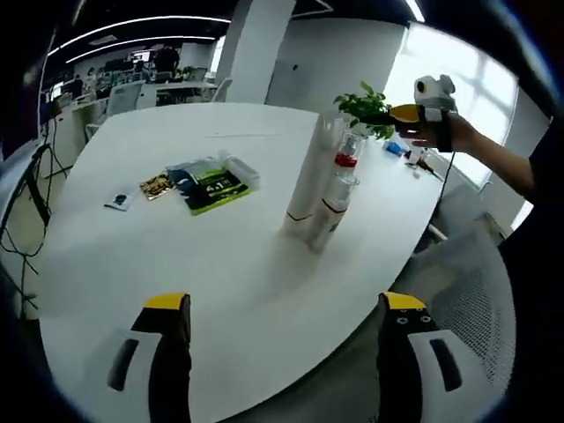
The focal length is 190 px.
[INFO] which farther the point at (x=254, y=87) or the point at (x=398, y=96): The point at (x=254, y=87).
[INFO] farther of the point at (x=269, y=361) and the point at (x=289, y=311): The point at (x=289, y=311).
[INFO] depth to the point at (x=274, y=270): 23 cm.
